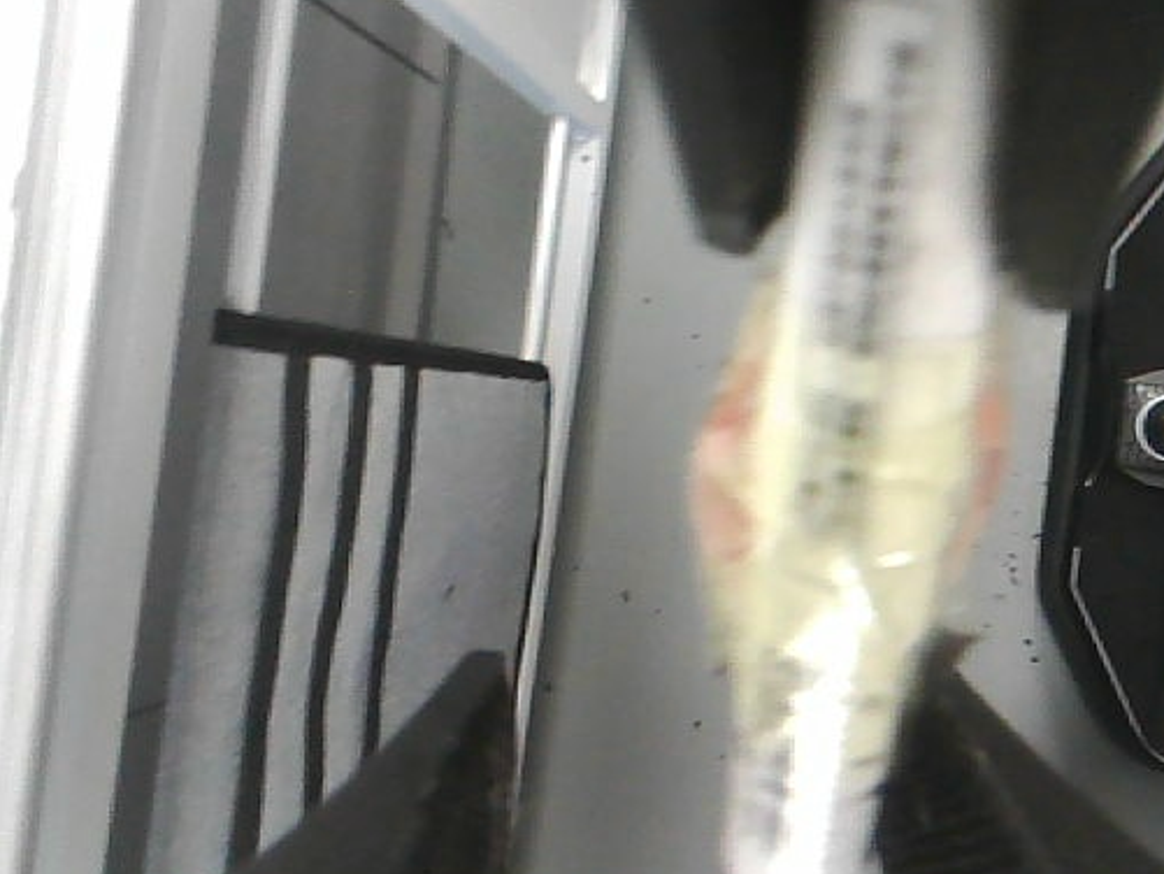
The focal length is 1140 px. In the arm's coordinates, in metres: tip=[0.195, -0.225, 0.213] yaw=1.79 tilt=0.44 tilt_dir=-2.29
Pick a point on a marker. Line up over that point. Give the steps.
Marker: at (853, 484)
Going straight down, the gripper lands at: (700, 735)
Gap right in the picture ≈ 0.018 m
Gap up in the picture ≈ 0.028 m
Picture right, in the arm's axes = (cos(yaw), sin(yaw)) = (cos(1.79), sin(1.79)) = (-0.217, 0.976)
Picture up, in the arm's axes = (-sin(yaw), cos(yaw)) = (-0.976, -0.217)
Move = gap right * picture right + gap up * picture up = 0.018 * (-0.217, 0.976) + 0.028 * (-0.976, -0.217) = (-0.031, 0.011) m
New position = tip + move = (0.195, -0.225) + (-0.031, 0.011) = (0.164, -0.214) m
Length of the move = sqrt((-0.031)^2 + 0.011^2) = 0.033 m
Lined up already (within 0.02 m)? 0.033 >= 0.02, so no
